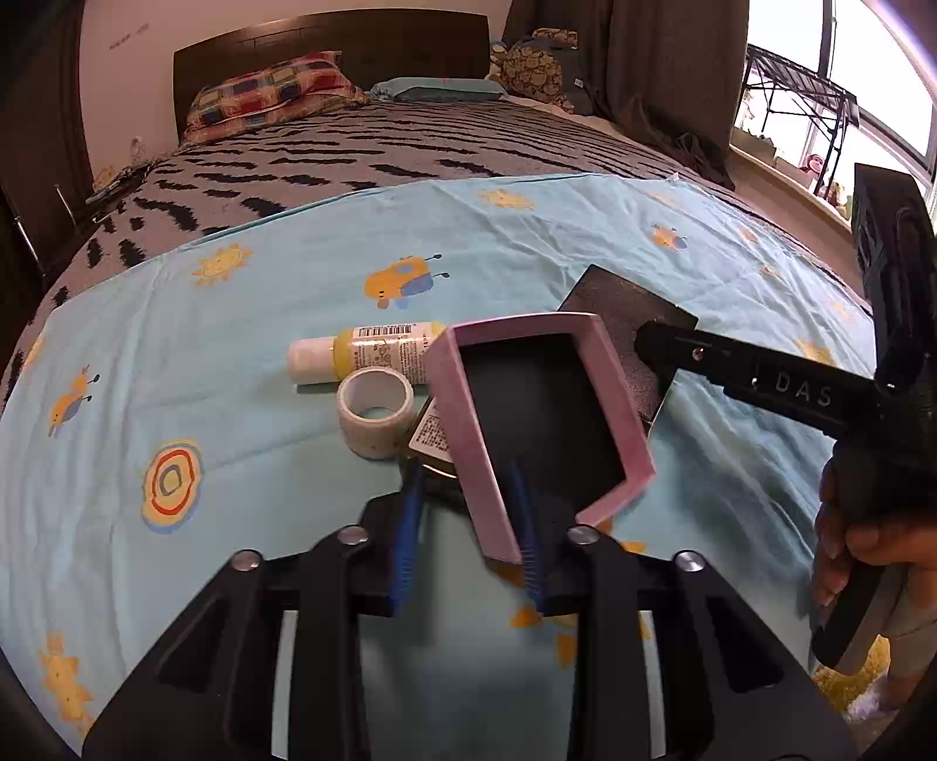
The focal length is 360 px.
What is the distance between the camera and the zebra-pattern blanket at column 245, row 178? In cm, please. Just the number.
46.5
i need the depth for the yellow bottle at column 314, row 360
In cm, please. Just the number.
16.5
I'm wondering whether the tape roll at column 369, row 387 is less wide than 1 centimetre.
No.
